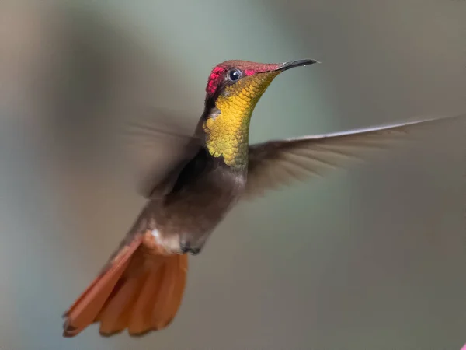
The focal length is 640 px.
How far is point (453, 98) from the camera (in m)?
0.184
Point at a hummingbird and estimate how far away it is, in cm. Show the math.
Position in the image: (206, 196)
Opposite edges: (63, 333), (318, 62)
Size in the image = √((318 − 63)² + (333 − 62)²) = 372 px
Real size ≈ 8.1 cm
Depth = focal length × real size ÷ size in the image = 640 × 8.1 ÷ 372 = 13.9 cm
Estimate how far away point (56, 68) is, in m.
0.161
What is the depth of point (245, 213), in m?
0.185
